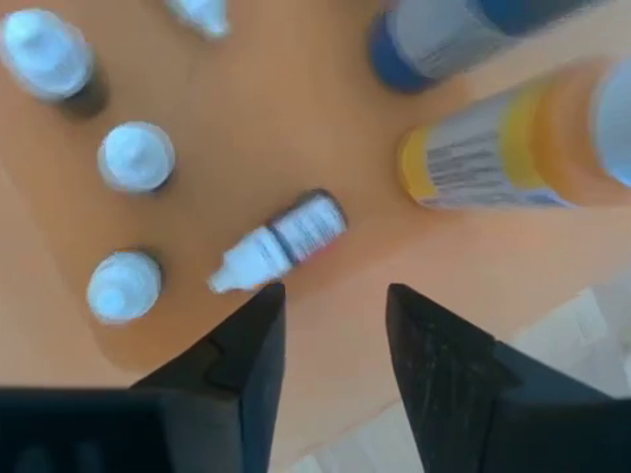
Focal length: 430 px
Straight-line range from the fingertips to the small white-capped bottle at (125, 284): 53 mm.
